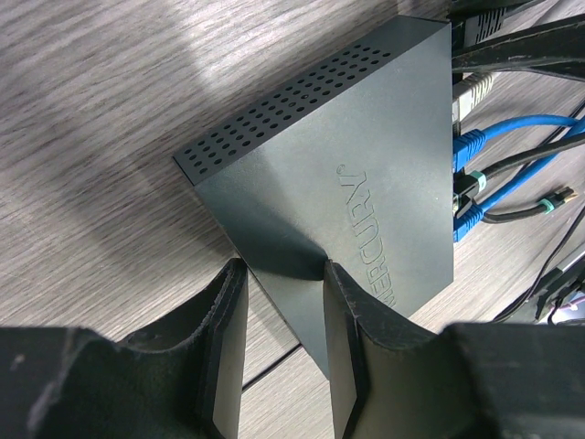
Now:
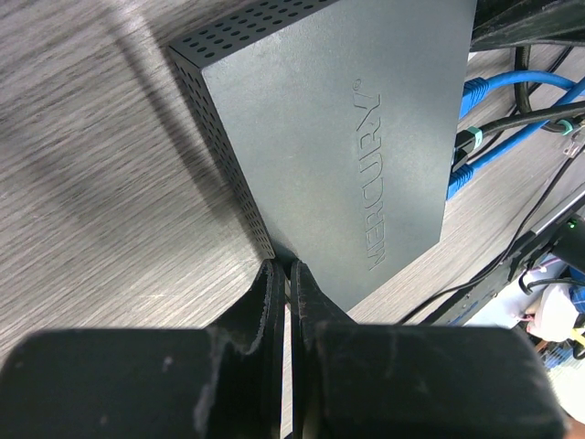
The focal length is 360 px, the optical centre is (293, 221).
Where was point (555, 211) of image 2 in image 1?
[581, 249]
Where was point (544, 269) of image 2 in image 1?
[574, 307]
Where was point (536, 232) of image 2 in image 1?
[562, 269]
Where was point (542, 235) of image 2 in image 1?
[569, 272]
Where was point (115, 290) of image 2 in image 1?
hidden
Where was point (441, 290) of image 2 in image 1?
hidden
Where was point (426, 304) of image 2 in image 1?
hidden
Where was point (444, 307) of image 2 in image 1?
hidden
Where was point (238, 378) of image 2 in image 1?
on the gripper
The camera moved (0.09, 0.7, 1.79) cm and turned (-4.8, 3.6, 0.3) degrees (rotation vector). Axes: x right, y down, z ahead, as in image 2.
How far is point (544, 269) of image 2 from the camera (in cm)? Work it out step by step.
In image 1: (574, 307)
Lens distortion: small
Without the rotation = (574, 307) rotated by (4.8, -3.6, -0.3) degrees = (536, 271)
Disparity in x = 536 − 544 = -8 px, too small to triangulate
Depth by eye ≈ 62.2 cm
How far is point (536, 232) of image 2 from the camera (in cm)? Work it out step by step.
In image 1: (562, 269)
Lens distortion: small
Without the rotation = (562, 269) rotated by (4.8, -3.6, -0.3) degrees = (527, 236)
Disparity in x = 527 − 536 = -9 px, too small to triangulate
Depth by eye ≈ 47.7 cm
